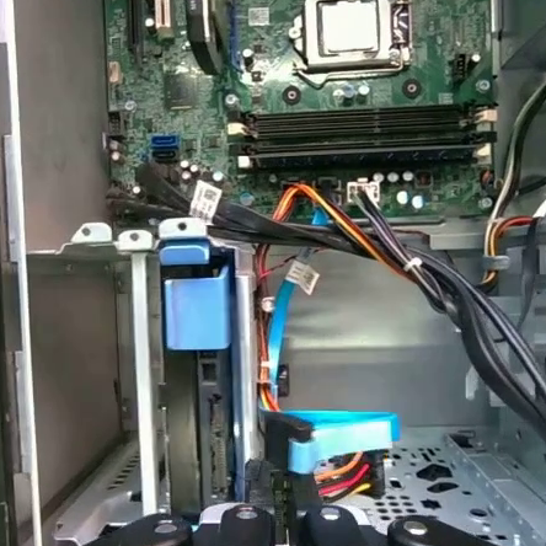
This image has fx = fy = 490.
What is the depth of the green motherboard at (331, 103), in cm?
31.0
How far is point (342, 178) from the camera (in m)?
0.301
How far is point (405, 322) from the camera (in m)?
0.327
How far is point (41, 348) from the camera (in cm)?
22.6
